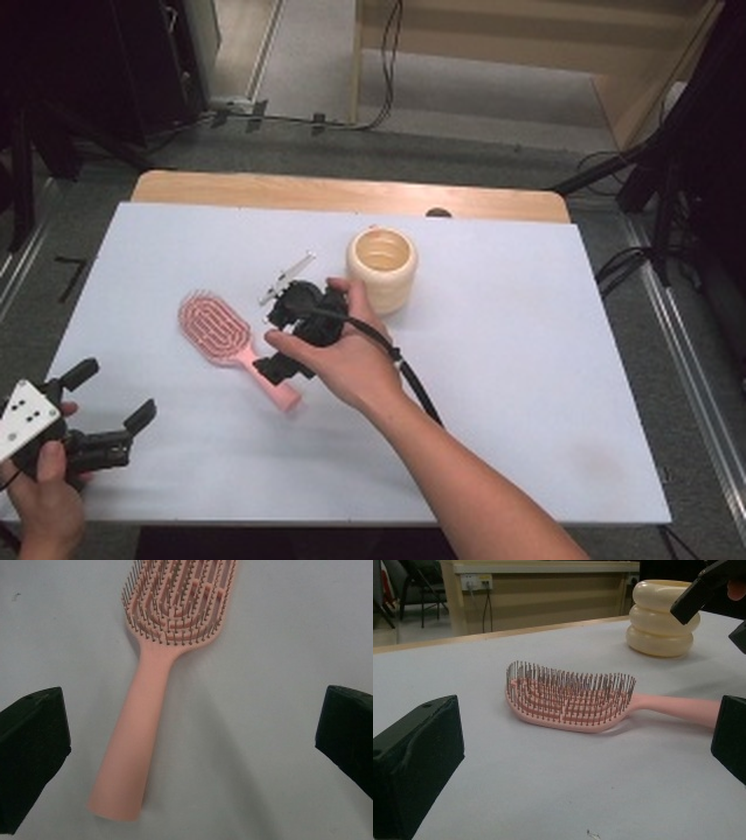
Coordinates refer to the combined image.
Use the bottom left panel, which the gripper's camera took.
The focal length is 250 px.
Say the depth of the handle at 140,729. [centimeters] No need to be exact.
Approx. 15 cm.
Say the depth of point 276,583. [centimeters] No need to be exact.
Approx. 20 cm.
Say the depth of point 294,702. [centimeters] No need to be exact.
Approx. 18 cm.
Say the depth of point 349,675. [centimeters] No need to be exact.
Approx. 19 cm.
